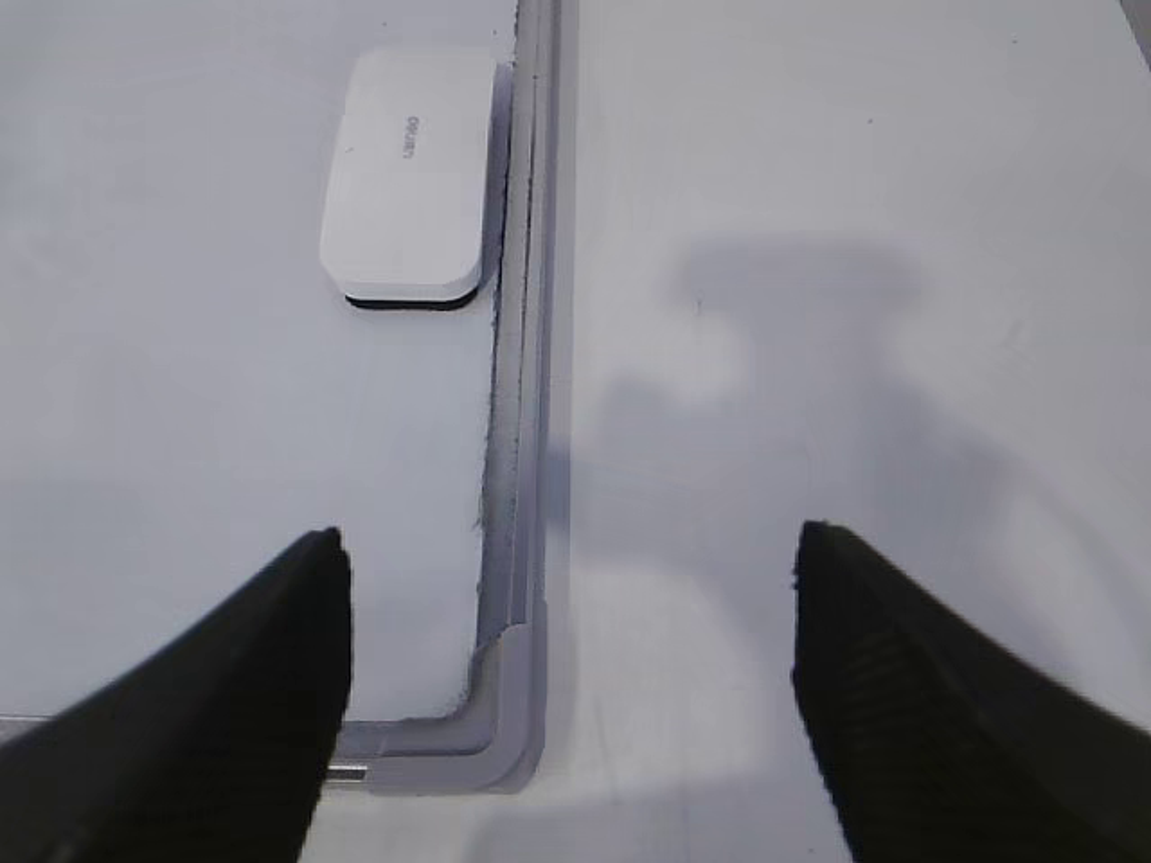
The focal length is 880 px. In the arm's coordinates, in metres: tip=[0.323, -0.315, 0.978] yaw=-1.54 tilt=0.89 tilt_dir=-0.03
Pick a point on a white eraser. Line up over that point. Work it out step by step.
White eraser: pixel (401, 238)
Going straight down, the gripper lands at: (524, 729)
Offset right in the picture ≈ -0.050 m
Offset up in the picture ≈ 0.179 m
Picture right, in the arm's axes = (cos(yaw), sin(yaw)) = (cos(-1.54), sin(-1.54)) = (0.031, -1.000)
Picture up, in the arm's axes = (-sin(yaw), cos(yaw)) = (1.000, 0.031)
Move = offset right * picture right + offset up * picture up = -0.050 * (0.031, -1.000) + 0.179 * (1.000, 0.031) = (0.177, 0.056) m
Target = tip + move = (0.323, -0.315) + (0.177, 0.056) = (0.500, -0.259) m
Length of the move = sqrt(0.177^2 + 0.056^2) = 0.186 m
Lined up to begin with (within 0.02 m)? 0.186 >= 0.02, so no
